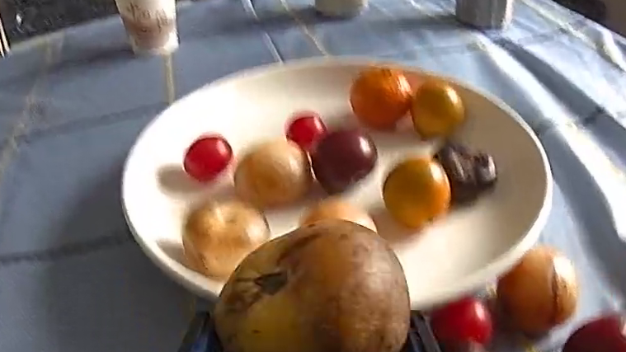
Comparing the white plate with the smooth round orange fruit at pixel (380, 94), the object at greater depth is the smooth round orange fruit.
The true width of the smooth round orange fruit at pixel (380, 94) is 4.4 cm.
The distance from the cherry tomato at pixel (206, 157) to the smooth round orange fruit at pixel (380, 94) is 12.9 cm.
